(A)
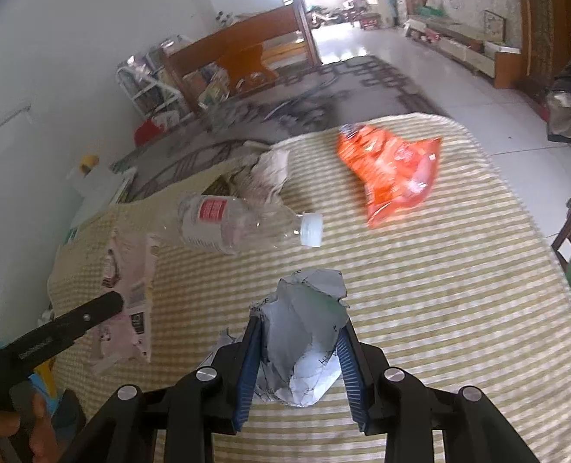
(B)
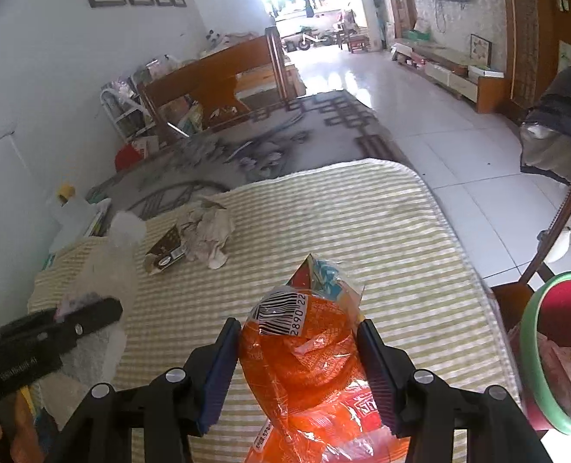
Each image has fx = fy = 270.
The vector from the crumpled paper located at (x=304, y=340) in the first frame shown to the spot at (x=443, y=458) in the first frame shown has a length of 149 mm.
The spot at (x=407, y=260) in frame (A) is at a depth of 213 mm.
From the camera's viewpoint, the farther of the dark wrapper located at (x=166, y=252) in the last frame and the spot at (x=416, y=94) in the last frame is the spot at (x=416, y=94) in the last frame.
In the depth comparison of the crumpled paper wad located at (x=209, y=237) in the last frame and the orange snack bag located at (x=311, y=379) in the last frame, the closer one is the orange snack bag.
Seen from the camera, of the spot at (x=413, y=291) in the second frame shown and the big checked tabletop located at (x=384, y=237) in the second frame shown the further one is the big checked tabletop located at (x=384, y=237) in the second frame shown.
